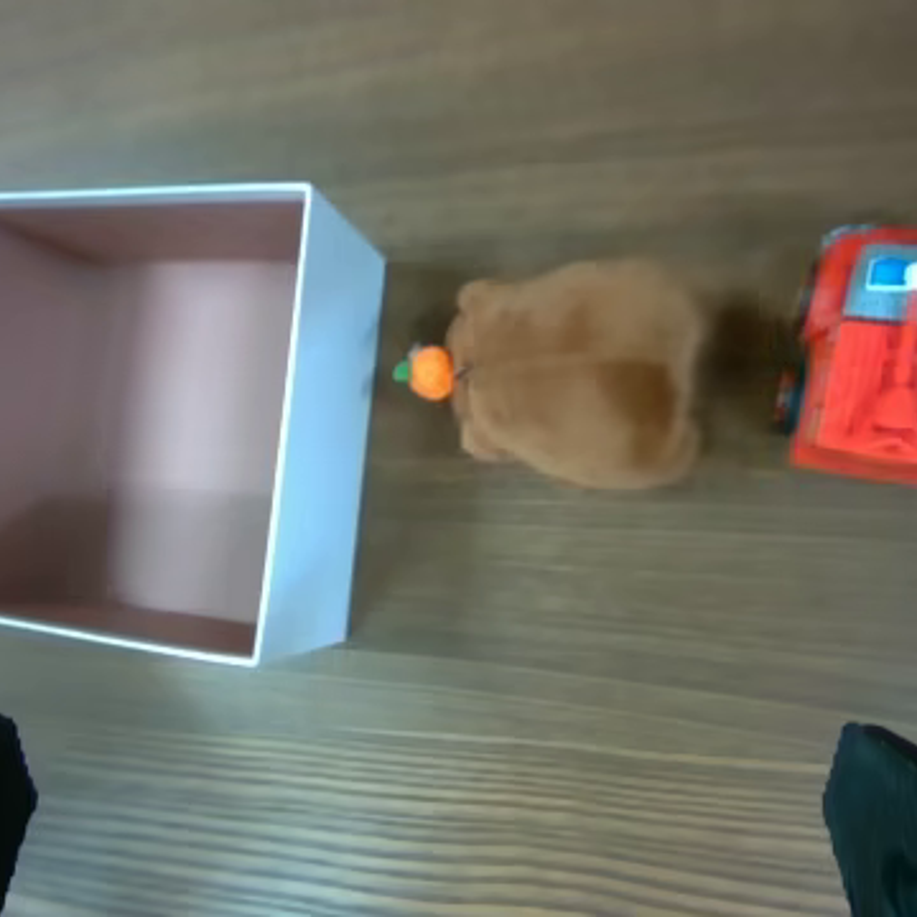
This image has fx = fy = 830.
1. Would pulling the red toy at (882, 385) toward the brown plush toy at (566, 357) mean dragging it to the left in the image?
Yes.
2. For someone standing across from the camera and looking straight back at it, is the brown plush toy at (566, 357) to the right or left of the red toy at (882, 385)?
Right.
